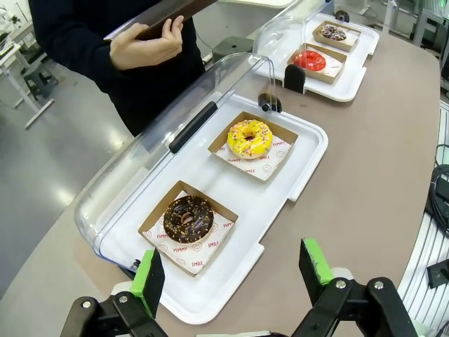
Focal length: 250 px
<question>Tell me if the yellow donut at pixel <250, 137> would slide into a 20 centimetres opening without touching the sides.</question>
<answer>Yes</answer>
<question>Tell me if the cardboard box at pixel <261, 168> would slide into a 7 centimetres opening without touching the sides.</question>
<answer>No</answer>
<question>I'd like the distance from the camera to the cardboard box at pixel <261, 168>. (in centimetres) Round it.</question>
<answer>51 centimetres</answer>
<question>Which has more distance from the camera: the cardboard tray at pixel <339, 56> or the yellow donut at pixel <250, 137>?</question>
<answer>The cardboard tray</answer>
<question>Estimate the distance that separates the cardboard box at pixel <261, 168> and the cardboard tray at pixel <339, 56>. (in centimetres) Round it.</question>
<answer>44 centimetres</answer>
